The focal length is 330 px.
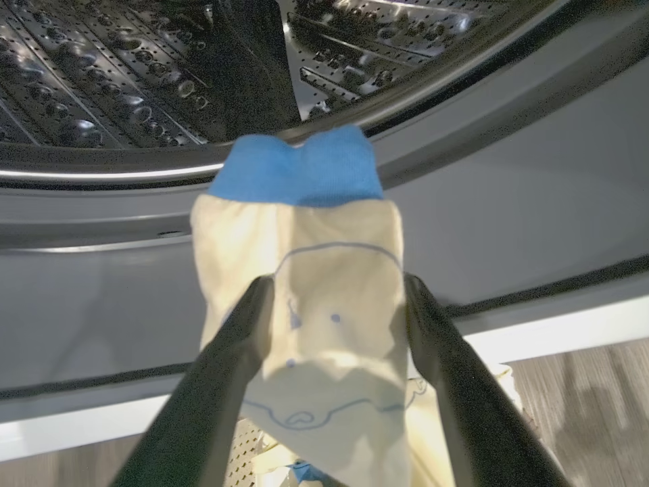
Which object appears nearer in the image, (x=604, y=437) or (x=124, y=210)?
(x=124, y=210)

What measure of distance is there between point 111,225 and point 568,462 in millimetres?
531

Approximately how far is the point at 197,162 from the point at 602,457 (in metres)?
0.55

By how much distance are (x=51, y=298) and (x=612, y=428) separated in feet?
1.87

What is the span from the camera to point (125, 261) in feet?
0.42

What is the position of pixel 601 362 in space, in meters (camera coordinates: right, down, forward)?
(0.364, 0.158, 0.411)

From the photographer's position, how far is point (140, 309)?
0.422ft

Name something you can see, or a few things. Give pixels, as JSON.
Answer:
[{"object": "washer", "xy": [549, 189]}, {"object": "garment", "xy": [306, 271]}]

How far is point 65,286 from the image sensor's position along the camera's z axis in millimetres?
120

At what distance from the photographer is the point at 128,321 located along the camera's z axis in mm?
128

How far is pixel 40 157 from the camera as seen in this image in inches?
5.44

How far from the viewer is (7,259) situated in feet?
0.38

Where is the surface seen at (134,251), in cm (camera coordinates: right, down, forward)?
(-7.4, 0.3, 13.1)

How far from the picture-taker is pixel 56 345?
120 mm

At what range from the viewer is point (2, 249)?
0.12 meters

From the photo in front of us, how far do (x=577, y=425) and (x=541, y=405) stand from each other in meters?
0.05
